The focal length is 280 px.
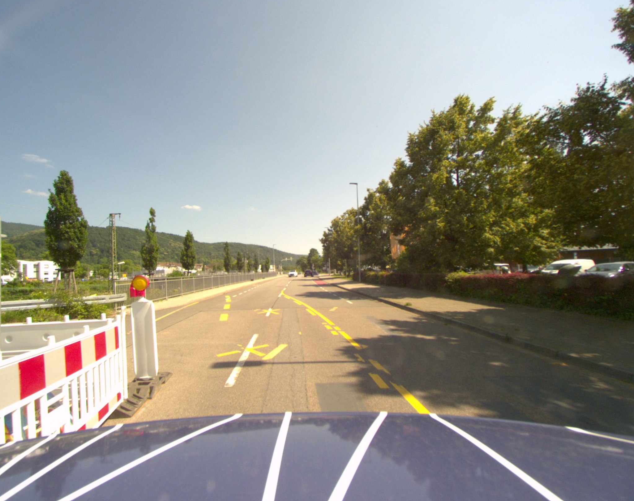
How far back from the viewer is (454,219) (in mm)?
15950

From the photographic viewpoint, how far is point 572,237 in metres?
7.81

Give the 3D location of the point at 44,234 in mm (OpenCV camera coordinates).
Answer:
(-11418, -683, 10706)

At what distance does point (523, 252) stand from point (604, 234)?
6514 mm

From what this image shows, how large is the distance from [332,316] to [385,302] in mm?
3981

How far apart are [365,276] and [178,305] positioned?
1819 centimetres

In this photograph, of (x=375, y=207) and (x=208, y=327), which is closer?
(x=208, y=327)

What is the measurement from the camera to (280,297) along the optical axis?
17.1m

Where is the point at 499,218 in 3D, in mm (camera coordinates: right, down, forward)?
(9068, -1542, 15462)

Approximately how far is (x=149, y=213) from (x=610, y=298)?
21737mm

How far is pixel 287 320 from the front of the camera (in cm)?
925

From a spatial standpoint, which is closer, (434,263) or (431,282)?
(431,282)

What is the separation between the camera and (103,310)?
971cm

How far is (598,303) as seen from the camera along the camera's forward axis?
295 inches

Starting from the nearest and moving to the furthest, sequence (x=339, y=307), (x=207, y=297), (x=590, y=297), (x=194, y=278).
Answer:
1. (x=590, y=297)
2. (x=339, y=307)
3. (x=207, y=297)
4. (x=194, y=278)

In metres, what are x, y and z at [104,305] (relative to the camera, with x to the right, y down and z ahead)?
(-8.35, 2.15, 10.04)

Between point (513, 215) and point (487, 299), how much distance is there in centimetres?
719

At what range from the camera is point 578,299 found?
7987 mm

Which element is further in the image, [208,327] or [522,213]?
[522,213]

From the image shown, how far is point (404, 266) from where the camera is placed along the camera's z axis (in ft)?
73.1

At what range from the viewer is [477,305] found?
11198mm

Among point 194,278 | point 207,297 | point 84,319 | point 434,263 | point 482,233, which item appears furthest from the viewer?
point 194,278

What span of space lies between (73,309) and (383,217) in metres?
26.3
